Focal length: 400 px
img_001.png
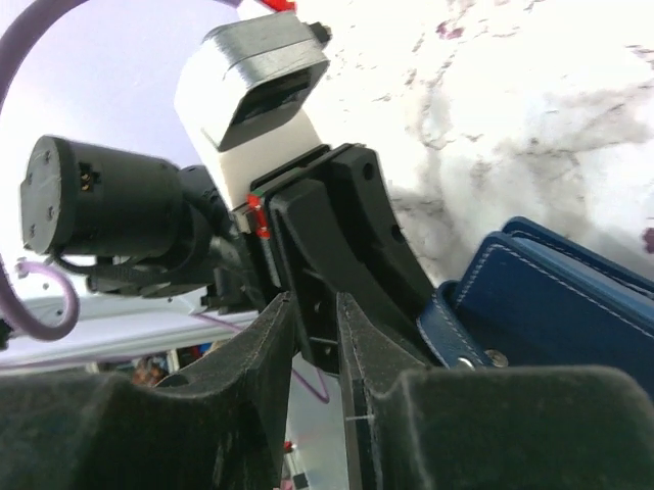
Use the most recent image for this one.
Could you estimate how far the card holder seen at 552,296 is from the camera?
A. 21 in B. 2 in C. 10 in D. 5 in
D
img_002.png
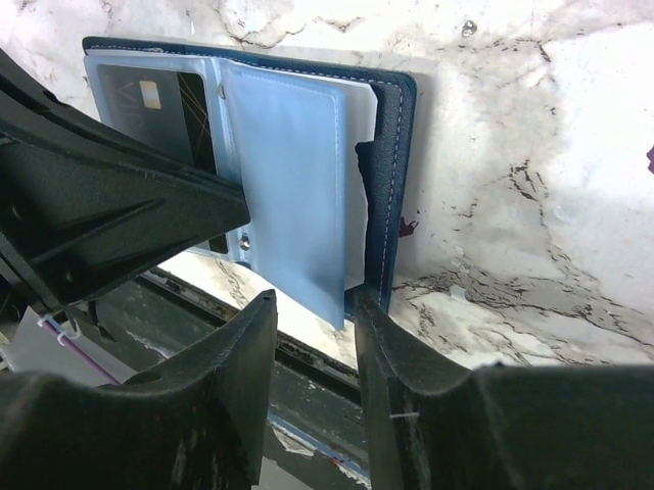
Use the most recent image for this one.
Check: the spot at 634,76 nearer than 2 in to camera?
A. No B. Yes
A
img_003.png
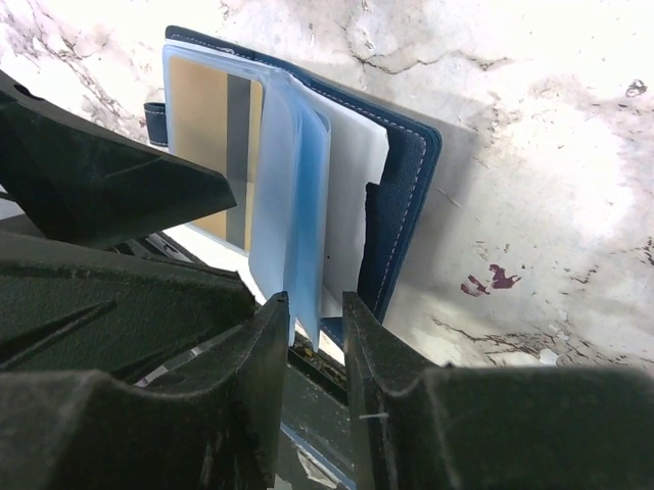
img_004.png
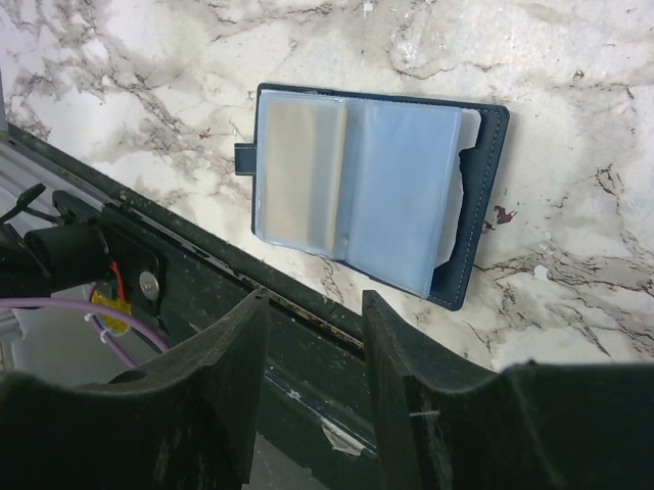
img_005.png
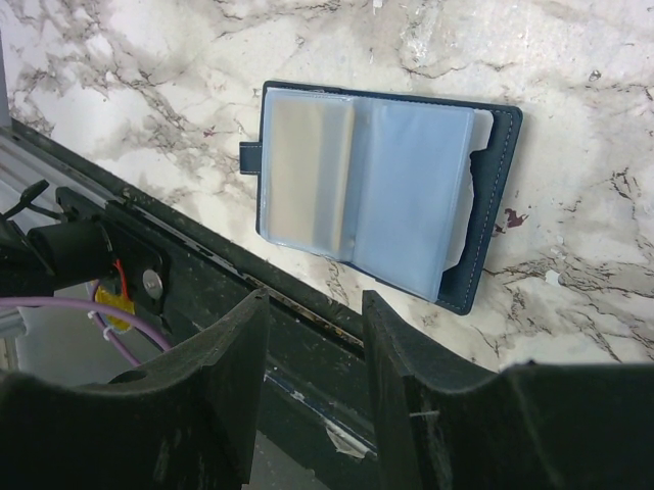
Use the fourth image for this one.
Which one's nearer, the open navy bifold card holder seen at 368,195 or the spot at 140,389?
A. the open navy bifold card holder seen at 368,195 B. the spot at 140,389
B
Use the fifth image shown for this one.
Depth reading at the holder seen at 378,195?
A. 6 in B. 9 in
B
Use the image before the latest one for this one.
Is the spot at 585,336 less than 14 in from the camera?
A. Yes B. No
A
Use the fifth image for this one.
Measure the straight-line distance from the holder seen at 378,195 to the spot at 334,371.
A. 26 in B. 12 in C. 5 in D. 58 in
C
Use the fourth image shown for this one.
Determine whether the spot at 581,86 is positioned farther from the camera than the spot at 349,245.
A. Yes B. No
B
